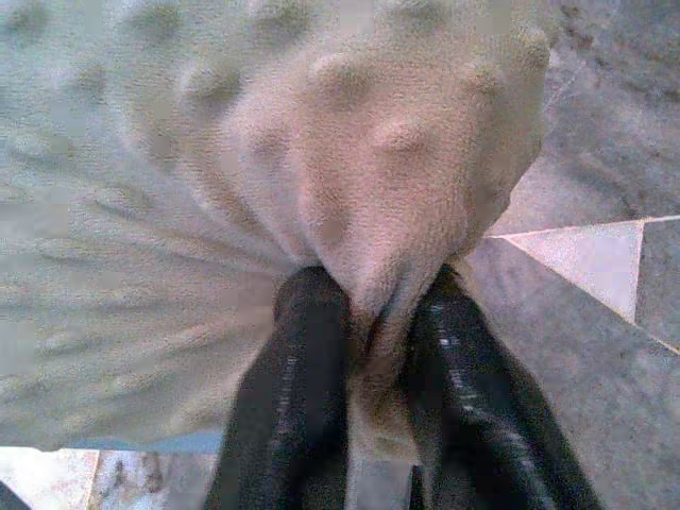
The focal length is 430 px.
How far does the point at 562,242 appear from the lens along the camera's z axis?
48.4 centimetres

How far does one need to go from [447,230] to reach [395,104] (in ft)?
0.07

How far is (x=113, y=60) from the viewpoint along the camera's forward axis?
8.1cm

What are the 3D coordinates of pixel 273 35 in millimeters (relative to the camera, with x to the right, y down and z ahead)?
(-12, -37, 77)

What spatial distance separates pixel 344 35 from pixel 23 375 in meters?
0.12

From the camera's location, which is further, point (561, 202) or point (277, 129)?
point (561, 202)

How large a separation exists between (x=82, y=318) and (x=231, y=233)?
48 mm

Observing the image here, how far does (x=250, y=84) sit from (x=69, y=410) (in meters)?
0.10

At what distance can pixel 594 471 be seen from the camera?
0.43 meters

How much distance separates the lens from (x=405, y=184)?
7.3 centimetres

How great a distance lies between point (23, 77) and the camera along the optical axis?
0.08 meters

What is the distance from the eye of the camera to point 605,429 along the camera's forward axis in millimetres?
439

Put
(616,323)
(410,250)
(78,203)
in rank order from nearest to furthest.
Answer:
(410,250) → (78,203) → (616,323)

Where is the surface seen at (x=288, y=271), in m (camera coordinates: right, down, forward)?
(-0.012, 0.006, 0.096)

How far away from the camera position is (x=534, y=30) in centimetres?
7.7

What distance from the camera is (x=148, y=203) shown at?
0.10 metres

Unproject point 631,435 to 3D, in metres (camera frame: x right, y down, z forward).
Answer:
(0.287, 0.193, 0.434)

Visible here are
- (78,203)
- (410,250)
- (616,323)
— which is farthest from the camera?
(616,323)

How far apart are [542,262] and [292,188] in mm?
466

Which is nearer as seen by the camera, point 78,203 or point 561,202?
point 78,203

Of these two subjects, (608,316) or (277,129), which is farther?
(608,316)

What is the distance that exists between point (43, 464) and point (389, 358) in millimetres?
659

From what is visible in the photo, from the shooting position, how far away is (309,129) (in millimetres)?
76
